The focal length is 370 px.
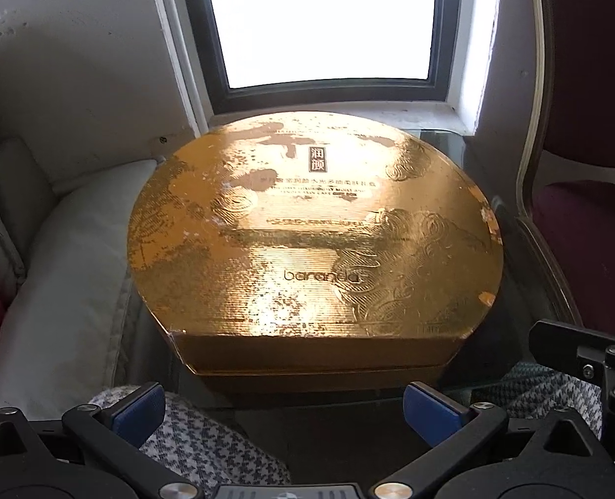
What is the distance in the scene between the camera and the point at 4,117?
1.690ft

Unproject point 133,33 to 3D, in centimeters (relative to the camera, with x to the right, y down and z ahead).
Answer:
(-27.3, -36.4, 47.7)

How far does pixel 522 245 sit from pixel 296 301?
414 millimetres

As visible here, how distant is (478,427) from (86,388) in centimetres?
39.9

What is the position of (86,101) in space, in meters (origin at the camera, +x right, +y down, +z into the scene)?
(-0.391, -0.283, 0.542)

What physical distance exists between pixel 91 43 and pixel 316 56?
42.2cm

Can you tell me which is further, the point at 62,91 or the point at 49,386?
the point at 62,91

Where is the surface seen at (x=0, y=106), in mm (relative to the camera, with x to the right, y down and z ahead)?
(-594, -311, 498)

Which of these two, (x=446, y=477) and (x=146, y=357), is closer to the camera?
(x=446, y=477)

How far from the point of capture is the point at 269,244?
29.1 centimetres

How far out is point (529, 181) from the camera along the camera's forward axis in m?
0.59

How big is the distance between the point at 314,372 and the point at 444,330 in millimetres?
112

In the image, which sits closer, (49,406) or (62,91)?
(49,406)

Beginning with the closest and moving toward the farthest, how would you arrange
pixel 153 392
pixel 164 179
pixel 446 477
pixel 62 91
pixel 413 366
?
pixel 446 477
pixel 153 392
pixel 413 366
pixel 164 179
pixel 62 91

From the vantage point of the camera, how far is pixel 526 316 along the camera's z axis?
16.04 inches

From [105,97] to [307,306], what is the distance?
0.56m

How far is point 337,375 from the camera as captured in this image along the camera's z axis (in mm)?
298

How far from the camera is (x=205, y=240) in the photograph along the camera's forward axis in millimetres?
293

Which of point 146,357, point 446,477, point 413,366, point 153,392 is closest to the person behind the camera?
point 446,477

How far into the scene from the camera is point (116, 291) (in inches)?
16.28

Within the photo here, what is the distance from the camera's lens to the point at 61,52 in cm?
46.8

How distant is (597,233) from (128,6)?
827 millimetres

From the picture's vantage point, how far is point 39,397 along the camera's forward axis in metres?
0.32
